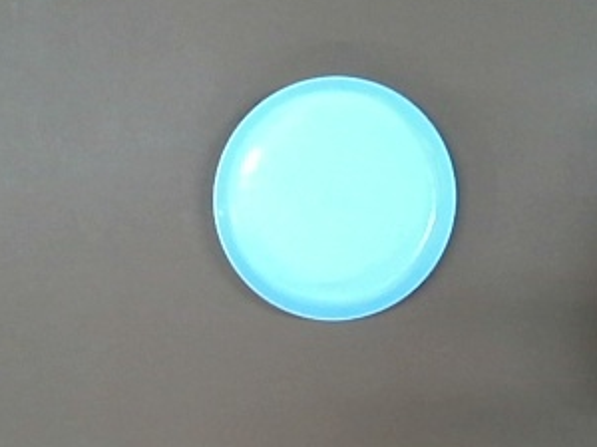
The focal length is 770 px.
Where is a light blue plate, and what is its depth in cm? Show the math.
Location: (333, 175)
Edge pixels: (249, 284), (420, 113)
Apparent size = √((420 − 249)² + (284 − 113)²) = 242 px
True size ≈ 18.5 cm
Distance from the camera = focal length × true size ÷ apparent size = 770 × 18.5 ÷ 242 = 58.9 cm
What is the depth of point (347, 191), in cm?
60.4
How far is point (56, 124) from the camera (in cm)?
61.0
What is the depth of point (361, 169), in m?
0.601
